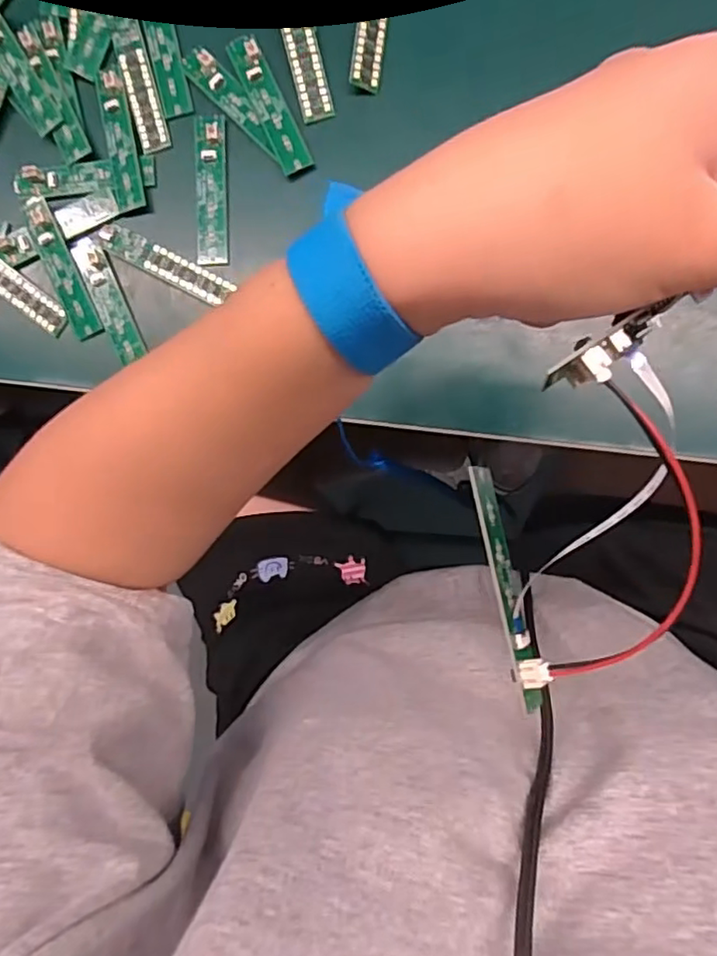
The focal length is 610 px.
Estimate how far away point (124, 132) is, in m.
0.346
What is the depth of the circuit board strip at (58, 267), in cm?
35.3
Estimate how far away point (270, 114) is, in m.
0.338
